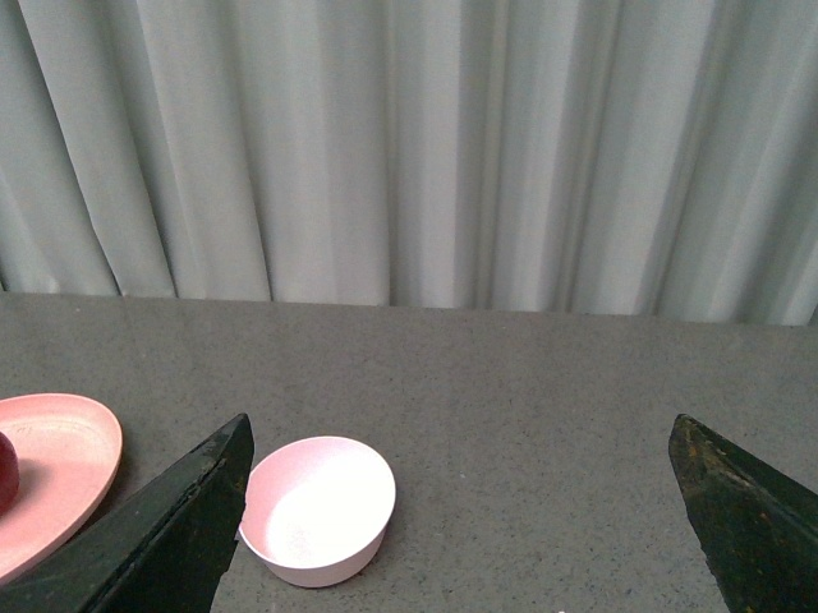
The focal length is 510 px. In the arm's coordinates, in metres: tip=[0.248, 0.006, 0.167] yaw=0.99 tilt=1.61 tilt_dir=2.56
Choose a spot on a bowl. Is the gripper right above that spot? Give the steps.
Bowl: at (320, 497)
Going straight down, the gripper lands: below the picture
Offset right in the picture ≈ -0.095 m
Offset up in the picture ≈ 0.237 m
Picture right, in the arm's axes = (cos(yaw), sin(yaw)) = (cos(0.99), sin(0.99)) = (0.549, 0.836)
Picture up, in the arm's axes = (-sin(yaw), cos(yaw)) = (-0.836, 0.549)
Move = offset right × picture right + offset up × picture up = -0.095 × (0.549, 0.836) + 0.237 × (-0.836, 0.549) = (-0.250, 0.051) m
New position = tip + move = (0.248, 0.006) + (-0.250, 0.051) = (-0.002, 0.057) m
Length of the move = √((-0.250)² + 0.051²) = 0.255 m
Lined up (within 0.02 m)? 0.255 ≥ 0.02, so no
